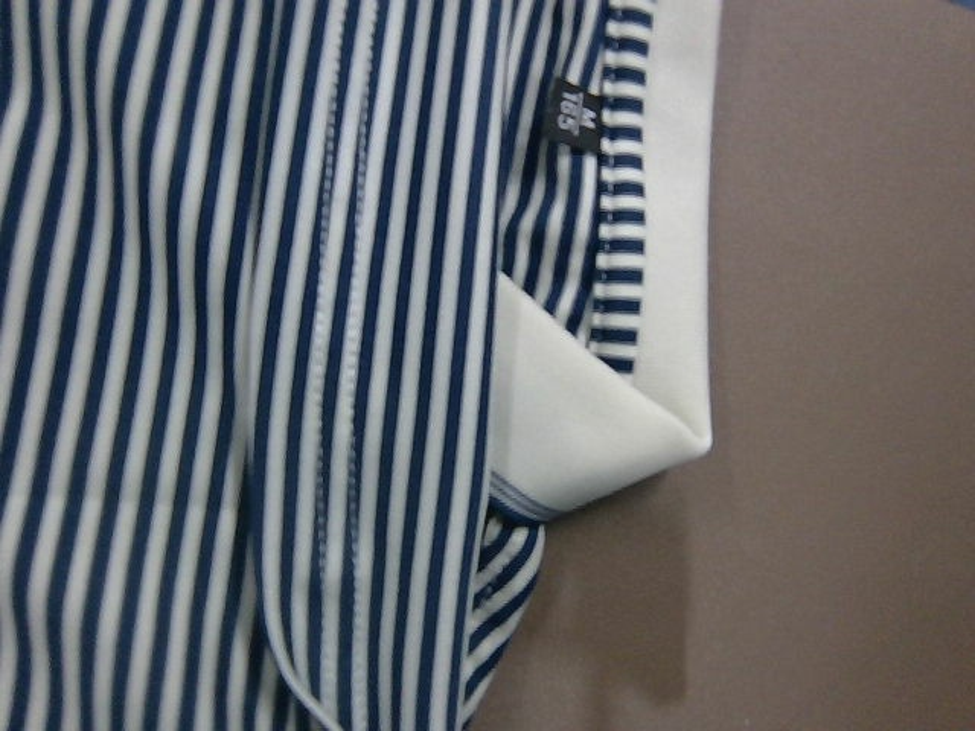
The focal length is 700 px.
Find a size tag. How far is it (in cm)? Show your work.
Pixel: (572, 108)
Opposite edges: (570, 147), (579, 88)
Size in pixels = sqrt((579 - 570)^2 + (147 - 88)^2) = 60 px
True size: about 1.4 cm
Depth = focal length * true size / size in pixels = 700 * 1.4 / 60 = 16.3 cm
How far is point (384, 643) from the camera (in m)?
0.141
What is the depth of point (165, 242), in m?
0.138
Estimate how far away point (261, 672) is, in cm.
14.0
